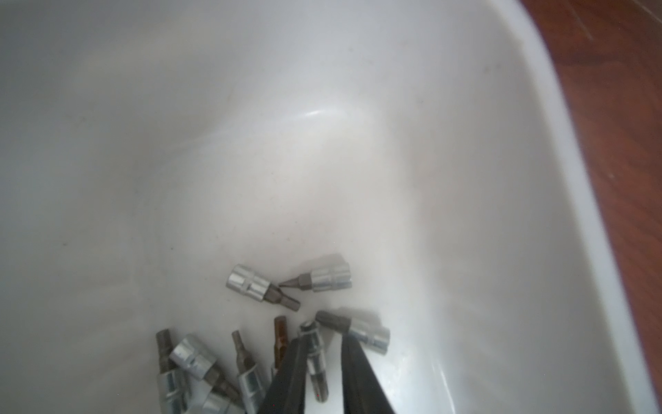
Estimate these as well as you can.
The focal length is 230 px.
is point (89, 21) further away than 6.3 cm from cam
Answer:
Yes.
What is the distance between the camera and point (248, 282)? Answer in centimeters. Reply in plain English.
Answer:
Point (248, 282) sits about 11.2 cm away.
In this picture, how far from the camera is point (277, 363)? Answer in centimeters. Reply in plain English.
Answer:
Its depth is about 10.9 cm.
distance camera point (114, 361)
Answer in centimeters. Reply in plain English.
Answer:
9.6 cm or so.
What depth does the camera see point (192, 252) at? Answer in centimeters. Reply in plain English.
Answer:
The depth is 11.4 cm.
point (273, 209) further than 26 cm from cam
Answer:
No.
